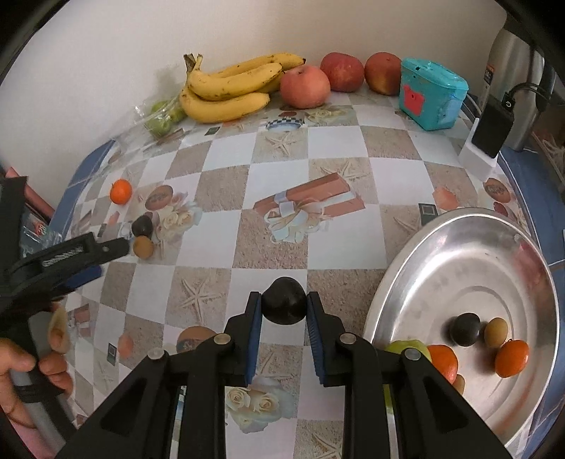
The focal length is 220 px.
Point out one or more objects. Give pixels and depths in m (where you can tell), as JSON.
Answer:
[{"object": "green fruit", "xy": [402, 345]}, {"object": "small brown fruit", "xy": [495, 332]}, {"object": "dark plum", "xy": [284, 300], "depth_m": 0.113}, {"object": "white stand", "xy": [480, 160]}, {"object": "teal box", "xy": [430, 93], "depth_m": 0.166}, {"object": "steel flask", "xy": [512, 53]}]

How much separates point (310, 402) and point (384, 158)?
24.3 cm

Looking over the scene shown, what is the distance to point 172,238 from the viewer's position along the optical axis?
0.219 m

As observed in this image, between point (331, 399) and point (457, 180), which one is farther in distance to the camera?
point (457, 180)

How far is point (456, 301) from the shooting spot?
13.2 cm

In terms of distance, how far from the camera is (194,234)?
0.699 feet

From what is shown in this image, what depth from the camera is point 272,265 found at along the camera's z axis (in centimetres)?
18.2

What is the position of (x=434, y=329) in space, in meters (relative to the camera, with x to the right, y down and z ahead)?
(0.121, 0.068, 0.129)

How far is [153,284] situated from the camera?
0.199 m

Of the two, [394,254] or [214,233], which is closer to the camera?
[394,254]

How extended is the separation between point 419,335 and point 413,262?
5.9cm

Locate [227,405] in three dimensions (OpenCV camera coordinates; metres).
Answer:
(-0.044, 0.133, 0.136)

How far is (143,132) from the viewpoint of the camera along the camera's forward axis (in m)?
0.379

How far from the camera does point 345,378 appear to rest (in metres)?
0.067

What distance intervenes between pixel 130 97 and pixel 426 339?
69.5 cm

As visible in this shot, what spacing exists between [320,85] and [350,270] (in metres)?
0.242

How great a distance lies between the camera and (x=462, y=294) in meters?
0.133

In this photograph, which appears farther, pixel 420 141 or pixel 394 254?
pixel 420 141
